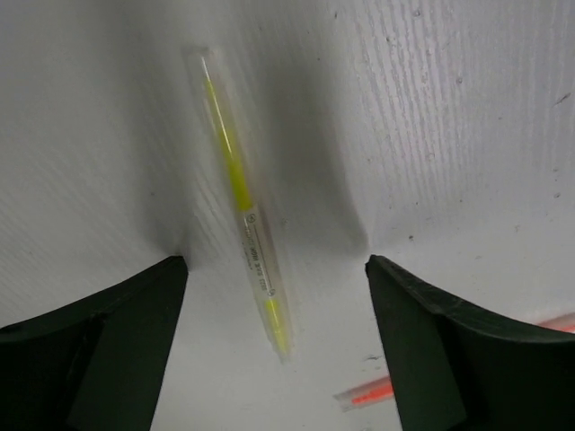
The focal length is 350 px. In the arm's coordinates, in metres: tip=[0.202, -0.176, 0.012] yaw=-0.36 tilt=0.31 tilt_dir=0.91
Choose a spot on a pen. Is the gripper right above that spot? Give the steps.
Pen: at (260, 256)
Where the gripper would land: (275, 255)
Error right in the image ≈ -0.006 m
Error up in the image ≈ 0.000 m
Image right, in the arm's axes = (cos(yaw), sin(yaw)) = (cos(-0.36), sin(-0.36)) = (0.936, -0.352)
Image up, in the arm's axes = (-sin(yaw), cos(yaw)) = (0.352, 0.936)
Move = error right × image right + error up × image up = -0.006 × (0.936, -0.352) + 0.000 × (0.352, 0.936) = (-0.006, 0.002) m
New position = tip + move = (0.202, -0.176) + (-0.006, 0.002) = (0.196, -0.174) m
Distance to move = √((-0.006)² + 0.002²) = 0.006 m
Lined up (within 0.02 m)? 0.006 < 0.02, so yes
